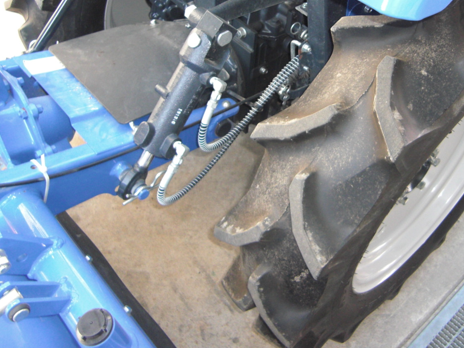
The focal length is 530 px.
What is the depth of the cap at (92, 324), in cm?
62.7
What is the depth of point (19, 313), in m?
0.606
